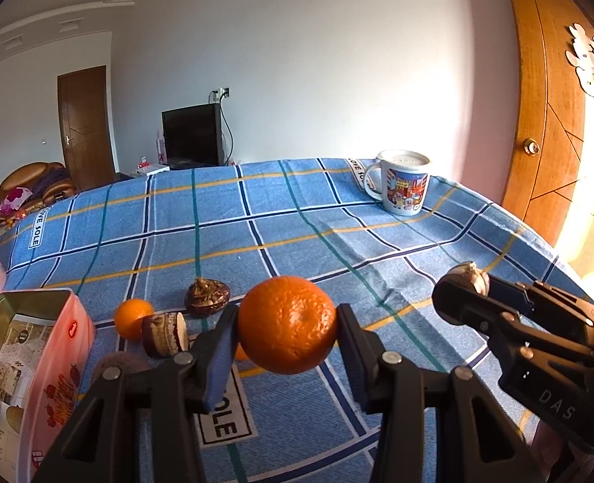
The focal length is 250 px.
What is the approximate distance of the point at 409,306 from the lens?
21.3 cm

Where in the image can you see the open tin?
(28, 359)

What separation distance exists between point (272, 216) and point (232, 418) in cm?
28.8

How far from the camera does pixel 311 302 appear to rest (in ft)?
0.345

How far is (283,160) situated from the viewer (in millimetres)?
448

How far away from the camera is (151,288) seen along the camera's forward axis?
0.226 meters

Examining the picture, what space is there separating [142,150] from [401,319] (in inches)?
131.33

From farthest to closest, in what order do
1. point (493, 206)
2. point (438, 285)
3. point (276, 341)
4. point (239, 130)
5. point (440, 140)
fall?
point (239, 130), point (440, 140), point (493, 206), point (438, 285), point (276, 341)

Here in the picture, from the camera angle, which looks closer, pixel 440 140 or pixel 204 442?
pixel 204 442

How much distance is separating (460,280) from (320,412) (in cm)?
11.8

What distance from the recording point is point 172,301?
0.213 m

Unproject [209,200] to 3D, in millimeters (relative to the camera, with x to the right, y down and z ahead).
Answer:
(-135, -64, 369)

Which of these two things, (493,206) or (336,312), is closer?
(336,312)

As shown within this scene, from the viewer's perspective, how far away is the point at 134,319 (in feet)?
0.524

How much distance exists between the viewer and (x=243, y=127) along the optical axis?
1.525 metres

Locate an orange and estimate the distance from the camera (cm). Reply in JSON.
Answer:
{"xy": [287, 323], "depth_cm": 9.7}

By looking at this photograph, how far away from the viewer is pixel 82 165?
2.779 meters

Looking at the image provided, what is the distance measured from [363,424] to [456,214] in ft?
1.210

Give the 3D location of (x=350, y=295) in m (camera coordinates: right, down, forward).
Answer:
(0.050, 0.050, 0.230)
